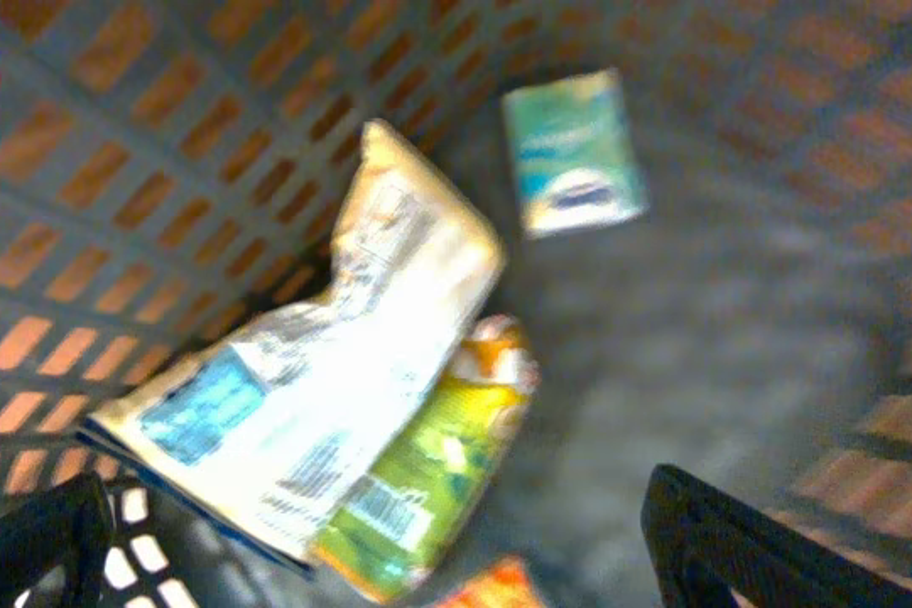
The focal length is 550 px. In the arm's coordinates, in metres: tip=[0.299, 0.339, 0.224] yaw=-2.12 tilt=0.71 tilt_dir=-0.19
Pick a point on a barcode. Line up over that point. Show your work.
Barcode: at (389, 509)
Where the gripper would land: (480, 452)
Gap right in the picture ≈ -0.039 m
Gap up in the picture ≈ -0.025 m
Picture right, in the arm's axes = (cos(yaw), sin(yaw)) = (cos(-2.12), sin(-2.12)) = (-0.522, -0.853)
Picture up, in the arm's axes = (-sin(yaw), cos(yaw)) = (0.853, -0.522)
Move = gap right × picture right + gap up × picture up = -0.039 × (-0.522, -0.853) + (-0.025) × (0.853, -0.522) = (-0.001, 0.046) m
Target = tip + move = (0.299, 0.339) + (-0.001, 0.046) = (0.298, 0.385) m
Length of the move = √((-0.001)² + 0.046²) = 0.046 m
Lined up before moving (within 0.02 m)? 0.046 ≥ 0.02, so no
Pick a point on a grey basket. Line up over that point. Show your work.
Grey basket: at (100, 144)
Where the gripper would land: (480, 452)
Gap right in the picture ≈ -0.102 m
Gap up in the picture ≈ 0.098 m
Picture right, in the arm's axes = (cos(yaw), sin(yaw)) = (cos(-2.12), sin(-2.12)) = (-0.522, -0.853)
Picture up, in the arm's axes = (-sin(yaw), cos(yaw)) = (0.853, -0.522)
Move = gap right × picture right + gap up × picture up = -0.102 × (-0.522, -0.853) + 0.098 × (0.853, -0.522) = (0.137, 0.036) m
Target = tip + move = (0.299, 0.339) + (0.137, 0.036) = (0.436, 0.375) m
Length of the move = √(0.137² + 0.036²) = 0.142 m
Lined up before moving (within 0.02 m)? 0.142 ≥ 0.02, so no
